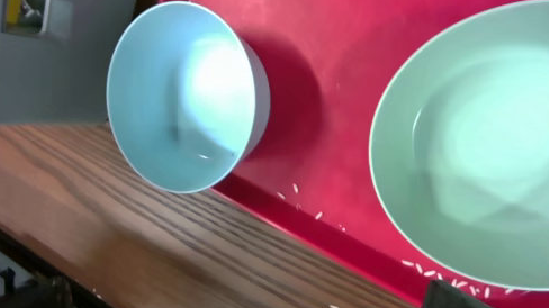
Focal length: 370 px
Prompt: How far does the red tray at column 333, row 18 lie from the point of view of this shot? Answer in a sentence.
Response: Judging by eye, the red tray at column 333, row 18 is 8.7 inches from the camera.

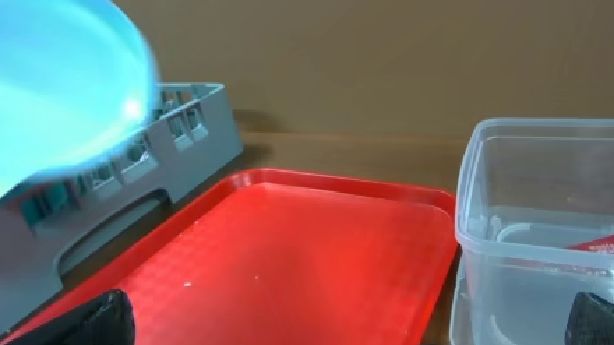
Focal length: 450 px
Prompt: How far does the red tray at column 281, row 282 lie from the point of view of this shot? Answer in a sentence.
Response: Judging by eye, the red tray at column 281, row 282 is 15.2 inches from the camera.

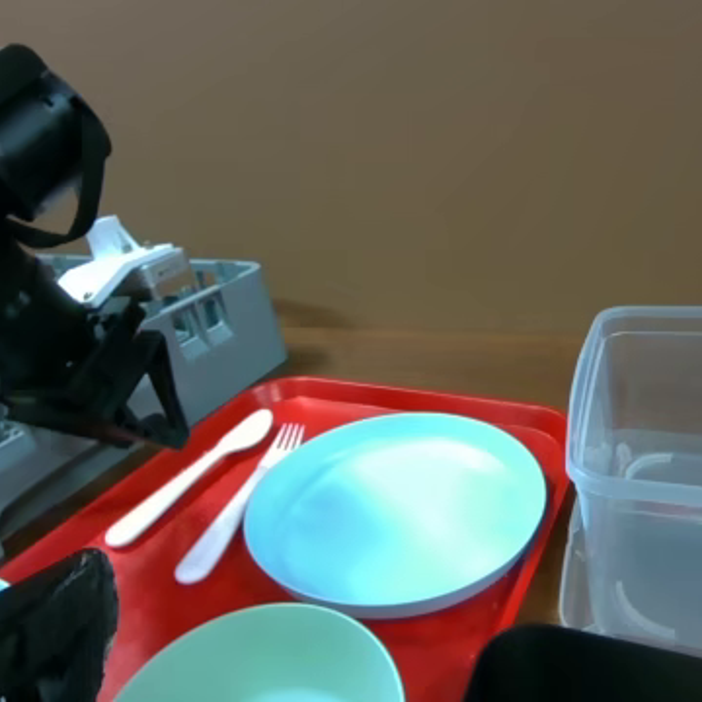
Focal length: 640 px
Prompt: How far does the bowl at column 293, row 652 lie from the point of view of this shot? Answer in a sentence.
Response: Judging by eye, the bowl at column 293, row 652 is 10.9 inches from the camera.

